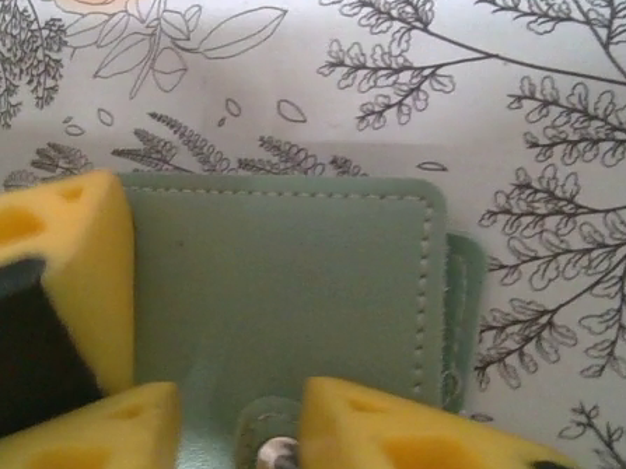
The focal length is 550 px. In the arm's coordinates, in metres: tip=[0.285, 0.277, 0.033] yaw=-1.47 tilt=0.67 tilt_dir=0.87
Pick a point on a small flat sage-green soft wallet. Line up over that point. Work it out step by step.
Small flat sage-green soft wallet: pixel (279, 283)
Going straight down, the gripper lands at: (254, 399)
Offset right in the picture ≈ 0.004 m
Offset up in the picture ≈ 0.021 m
Picture right, in the arm's axes = (cos(yaw), sin(yaw)) = (cos(-1.47), sin(-1.47)) = (0.101, -0.995)
Picture up, in the arm's axes = (-sin(yaw), cos(yaw)) = (0.995, 0.101)
Move = offset right × picture right + offset up × picture up = 0.004 × (0.101, -0.995) + 0.021 × (0.995, 0.101) = (0.021, -0.002) m
Target = tip + move = (0.285, 0.277) + (0.021, -0.002) = (0.306, 0.275) m
Length of the move = √(0.021² + (-0.002)²) = 0.021 m
Lined up already (within 0.02 m)? 0.021 ≥ 0.02, so no
